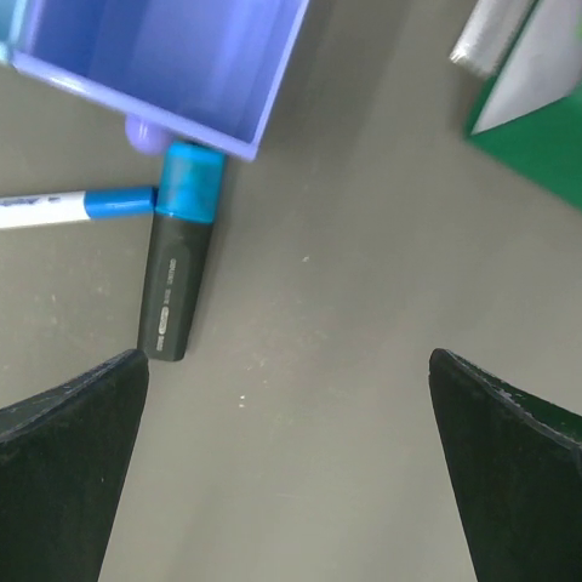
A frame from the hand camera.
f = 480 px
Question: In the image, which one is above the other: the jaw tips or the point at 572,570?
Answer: The jaw tips.

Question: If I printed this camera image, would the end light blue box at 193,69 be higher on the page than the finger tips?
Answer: Yep.

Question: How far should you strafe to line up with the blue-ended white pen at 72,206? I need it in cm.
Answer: 9.9 to the left

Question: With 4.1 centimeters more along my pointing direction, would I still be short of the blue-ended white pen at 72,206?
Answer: Yep.

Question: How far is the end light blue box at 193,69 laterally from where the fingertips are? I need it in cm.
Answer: 4.3 to the left

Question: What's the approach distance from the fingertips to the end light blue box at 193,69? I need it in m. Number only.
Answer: 0.132

